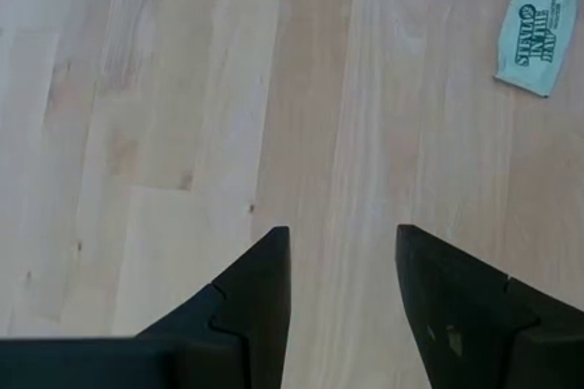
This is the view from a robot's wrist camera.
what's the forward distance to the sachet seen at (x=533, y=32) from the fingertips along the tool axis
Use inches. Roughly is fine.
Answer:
5 inches.
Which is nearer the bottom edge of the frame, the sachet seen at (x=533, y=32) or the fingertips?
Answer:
The fingertips.
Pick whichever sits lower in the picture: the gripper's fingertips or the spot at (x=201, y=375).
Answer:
The spot at (x=201, y=375).
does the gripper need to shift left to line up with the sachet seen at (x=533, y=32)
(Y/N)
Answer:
N.
